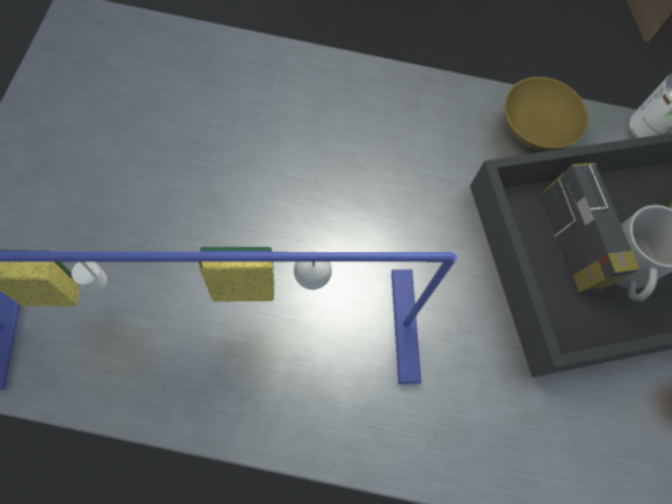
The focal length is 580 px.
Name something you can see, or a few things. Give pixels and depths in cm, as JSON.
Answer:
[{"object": "box", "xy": [587, 230], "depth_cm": 79.2}, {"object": "cap", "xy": [88, 278], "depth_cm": 58.9}, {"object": "bowl", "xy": [545, 113], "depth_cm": 95.1}, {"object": "sponge", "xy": [38, 282], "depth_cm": 59.3}]

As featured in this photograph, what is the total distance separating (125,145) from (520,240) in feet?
1.958

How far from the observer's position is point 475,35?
1959 mm

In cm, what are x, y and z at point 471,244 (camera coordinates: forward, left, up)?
(85.8, -20.2, 1.2)

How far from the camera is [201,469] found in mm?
1388

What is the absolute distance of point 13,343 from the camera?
75.5 centimetres

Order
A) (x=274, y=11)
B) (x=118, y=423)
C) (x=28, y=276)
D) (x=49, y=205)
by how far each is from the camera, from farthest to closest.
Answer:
(x=274, y=11), (x=49, y=205), (x=118, y=423), (x=28, y=276)

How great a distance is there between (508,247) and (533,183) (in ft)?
0.537

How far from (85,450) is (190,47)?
3.245 ft

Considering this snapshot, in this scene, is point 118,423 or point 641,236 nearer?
point 118,423

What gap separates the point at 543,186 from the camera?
2.953 feet

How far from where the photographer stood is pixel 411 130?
3.038 ft

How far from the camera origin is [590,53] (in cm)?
196.4

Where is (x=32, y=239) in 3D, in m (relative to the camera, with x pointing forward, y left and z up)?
(0.814, 0.428, 0.017)

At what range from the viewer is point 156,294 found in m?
0.796

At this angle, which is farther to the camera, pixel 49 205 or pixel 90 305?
pixel 49 205

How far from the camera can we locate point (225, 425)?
737 mm

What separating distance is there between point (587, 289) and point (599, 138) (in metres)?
0.287
